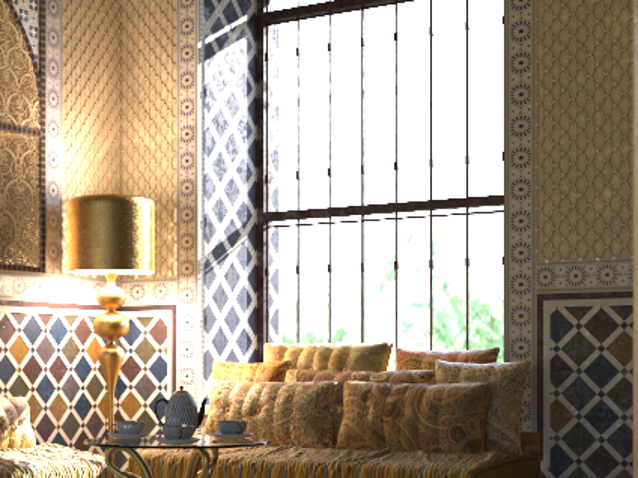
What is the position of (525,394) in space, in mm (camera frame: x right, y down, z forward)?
(1535, 1167, 10059)

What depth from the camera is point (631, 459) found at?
9640mm

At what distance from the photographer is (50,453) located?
31.5 ft

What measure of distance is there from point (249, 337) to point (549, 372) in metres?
3.27

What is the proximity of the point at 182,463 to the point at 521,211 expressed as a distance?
3.17 meters

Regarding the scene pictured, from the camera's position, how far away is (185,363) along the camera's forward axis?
11.6 meters

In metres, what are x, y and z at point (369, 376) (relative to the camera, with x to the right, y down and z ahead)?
(0.38, 1.05, 10.21)

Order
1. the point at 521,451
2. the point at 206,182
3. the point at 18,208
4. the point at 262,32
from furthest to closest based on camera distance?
the point at 262,32 > the point at 206,182 > the point at 18,208 > the point at 521,451

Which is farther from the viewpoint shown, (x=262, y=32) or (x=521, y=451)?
(x=262, y=32)

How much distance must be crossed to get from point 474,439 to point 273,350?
2.14 metres

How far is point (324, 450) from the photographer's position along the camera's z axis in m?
9.85

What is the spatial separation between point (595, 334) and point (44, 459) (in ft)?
13.4

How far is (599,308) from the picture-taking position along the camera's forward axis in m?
9.85

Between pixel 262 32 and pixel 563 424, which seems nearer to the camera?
pixel 563 424

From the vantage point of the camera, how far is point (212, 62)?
1198 centimetres

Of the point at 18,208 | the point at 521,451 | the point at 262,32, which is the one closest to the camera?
the point at 521,451

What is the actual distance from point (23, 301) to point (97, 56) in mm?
2419

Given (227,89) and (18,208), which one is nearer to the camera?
(18,208)

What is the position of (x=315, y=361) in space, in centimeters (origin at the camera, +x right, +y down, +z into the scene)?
(-3, 98, 1063)

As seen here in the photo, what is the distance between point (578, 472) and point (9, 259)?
4843mm

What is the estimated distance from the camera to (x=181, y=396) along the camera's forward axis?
7.72 meters

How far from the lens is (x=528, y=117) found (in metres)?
10.2

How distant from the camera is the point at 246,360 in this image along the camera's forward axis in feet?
40.0
